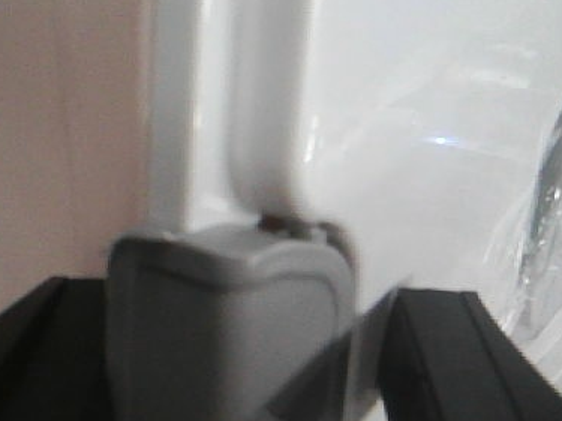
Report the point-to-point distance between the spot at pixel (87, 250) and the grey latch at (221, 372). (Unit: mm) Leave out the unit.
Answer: 30
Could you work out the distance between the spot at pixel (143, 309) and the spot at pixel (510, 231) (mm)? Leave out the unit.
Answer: 100
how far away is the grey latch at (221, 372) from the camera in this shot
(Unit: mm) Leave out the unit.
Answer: 89
